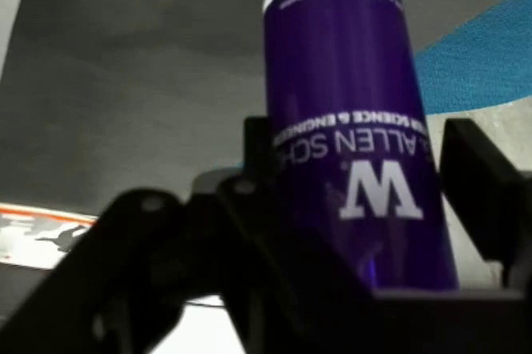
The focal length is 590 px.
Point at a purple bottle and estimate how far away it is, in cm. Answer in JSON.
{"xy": [356, 181], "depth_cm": 13.9}
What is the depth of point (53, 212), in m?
0.42
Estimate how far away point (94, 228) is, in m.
0.11
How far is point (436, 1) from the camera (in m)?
0.23
